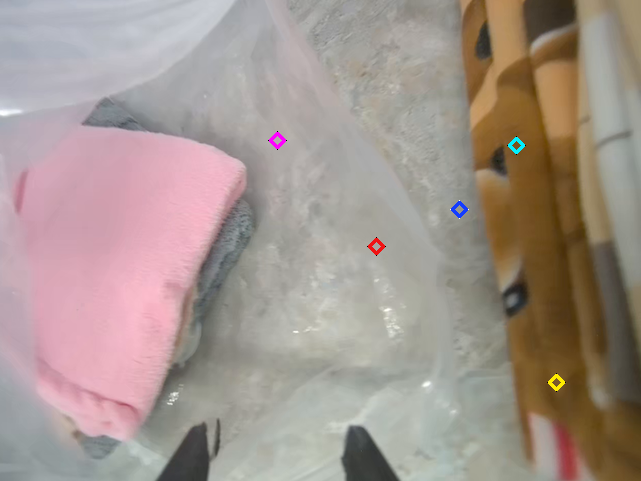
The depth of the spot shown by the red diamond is 27.9 cm.
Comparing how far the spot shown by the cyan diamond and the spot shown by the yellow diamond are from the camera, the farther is the spot shown by the cyan diamond.
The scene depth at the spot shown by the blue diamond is 26.3 cm.
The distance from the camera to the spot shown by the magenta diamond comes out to 34.8 cm.
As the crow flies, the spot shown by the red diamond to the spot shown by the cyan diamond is 11.0 cm.
